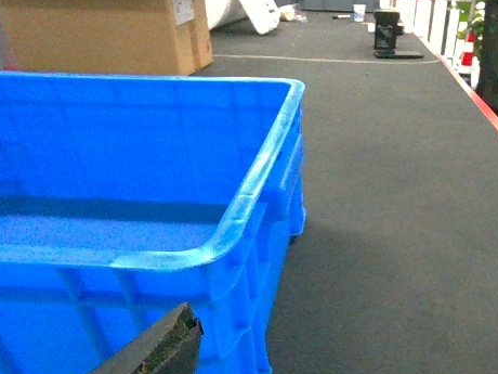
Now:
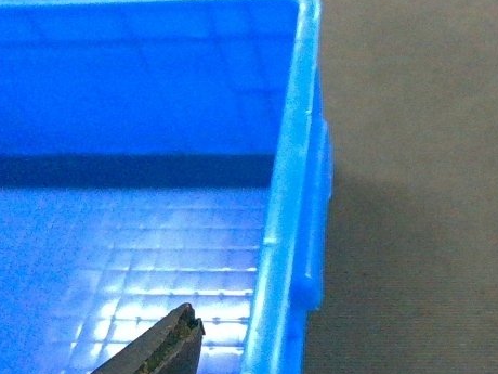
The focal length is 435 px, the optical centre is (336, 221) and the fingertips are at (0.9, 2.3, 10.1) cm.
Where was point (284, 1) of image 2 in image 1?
[282, 85]
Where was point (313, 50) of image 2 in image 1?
[294, 109]
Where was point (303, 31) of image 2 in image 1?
[290, 98]
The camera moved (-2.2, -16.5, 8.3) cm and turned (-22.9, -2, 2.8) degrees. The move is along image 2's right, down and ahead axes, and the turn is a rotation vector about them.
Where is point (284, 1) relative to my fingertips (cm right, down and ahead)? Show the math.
Same point in image 1: (282, 85)
Lens distortion: small
Without the rotation = (282, 85) rotated by (22.9, 2, -2.8) degrees = (273, -142)
Disparity in y = -142 - 1 = -143 px
Pixels from centre = -142 - 221 = -363 px
Depth = (focal length * move down - pixels from centre * move ahead) / disparity = (435 * (-16.5) - (-363) * 8.3) / (-143) = (-7177.5 - (-3012.9)) / (-143) = -4164.6 / (-143) = 29.1 cm
Right of the camera: about -3.6 cm
Down from the camera: about -14.8 cm
Offset = (right, down, depth) - fingertips = (-3.6, -14.8, 29.1) - (0.9, 2.3, 10.1) = (-4.5, -17.1, 19.0) cm
Would closing now pinch that exact spot? no
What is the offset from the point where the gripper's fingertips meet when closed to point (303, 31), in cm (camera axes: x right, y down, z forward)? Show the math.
Same point in image 1: (290, 98)
Lens distortion: small
Without the rotation = (290, 98) rotated by (22.9, 2, -2.8) degrees = (284, -123)
Disparity in y = -123 - 31 = -154 px
Pixels from centre = -123 - 221 = -344 px
Depth = (focal length * move down - pixels from centre * move ahead) / disparity = (435 * (-16.5) - (-344) * 8.3) / (-154) = (-7177.5 - (-2855.2)) / (-154) = -4322.3 / (-154) = 28.1 cm
Right of the camera = (x - centre x) * depth / focal length = (303 - 336) * 28.1 / 435 = -2.1 cm
Down from the camera = (y - centre y) * depth / focal length = (31 - 221) * 28.1 / 435 = -12.3 cm
Offset = (right, down, depth) - fingertips = (-2.1, -12.3, 28.1) - (0.9, 2.3, 10.1) = (-3.0, -14.6, 18.0) cm
Would closing now pinch that exact spot? no
